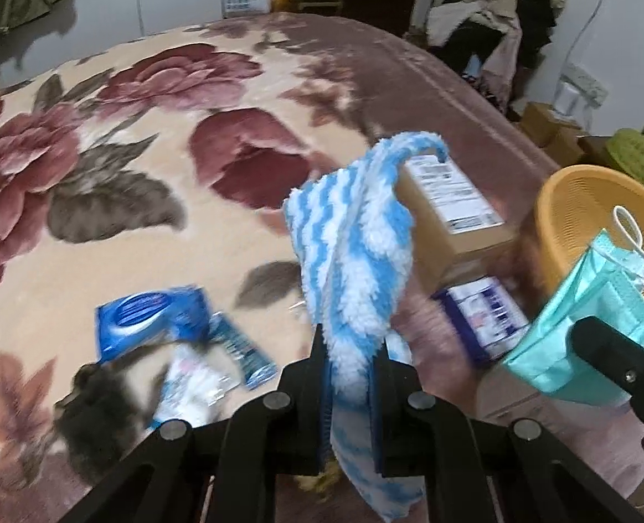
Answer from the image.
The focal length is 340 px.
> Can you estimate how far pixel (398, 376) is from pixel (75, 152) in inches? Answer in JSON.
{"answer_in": 25.9}
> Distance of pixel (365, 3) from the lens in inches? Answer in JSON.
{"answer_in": 71.3}
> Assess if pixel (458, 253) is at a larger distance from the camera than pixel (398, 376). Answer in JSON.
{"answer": true}
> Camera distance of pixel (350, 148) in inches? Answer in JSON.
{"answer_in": 19.2}
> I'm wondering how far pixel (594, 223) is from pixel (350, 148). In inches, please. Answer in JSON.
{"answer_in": 15.1}
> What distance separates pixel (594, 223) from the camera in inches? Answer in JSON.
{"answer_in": 14.7}
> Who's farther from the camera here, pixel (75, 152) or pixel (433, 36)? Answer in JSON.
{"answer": "pixel (433, 36)"}
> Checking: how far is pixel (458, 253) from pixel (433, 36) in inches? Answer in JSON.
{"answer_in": 57.1}
